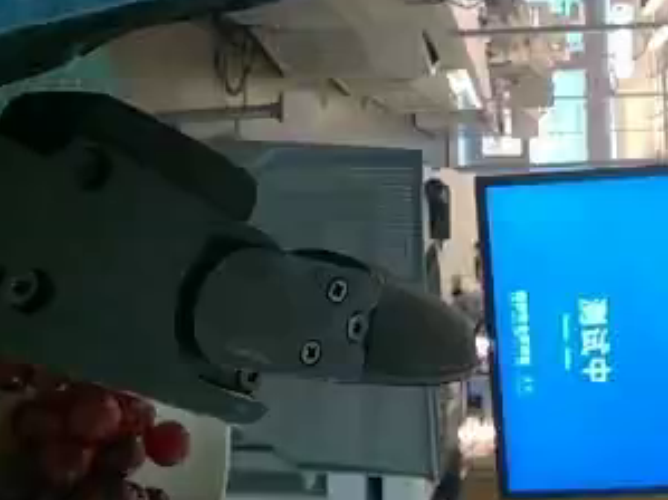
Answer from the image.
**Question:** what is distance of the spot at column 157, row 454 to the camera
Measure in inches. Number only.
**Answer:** 14.4

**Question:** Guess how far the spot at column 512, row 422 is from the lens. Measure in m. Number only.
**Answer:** 1.538

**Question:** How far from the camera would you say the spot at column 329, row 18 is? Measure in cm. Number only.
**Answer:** 280.1

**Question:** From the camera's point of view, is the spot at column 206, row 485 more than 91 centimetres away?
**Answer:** No.

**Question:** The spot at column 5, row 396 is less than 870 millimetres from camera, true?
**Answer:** Yes.

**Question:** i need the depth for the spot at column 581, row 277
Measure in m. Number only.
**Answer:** 1.480

